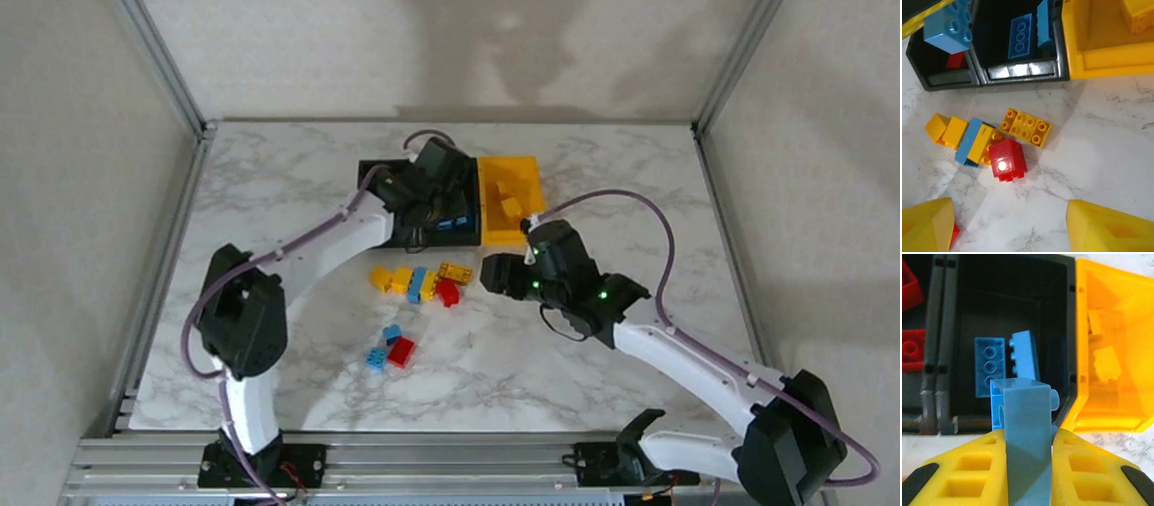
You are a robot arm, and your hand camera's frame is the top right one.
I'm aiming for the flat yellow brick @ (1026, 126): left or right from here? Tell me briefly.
The answer is right.
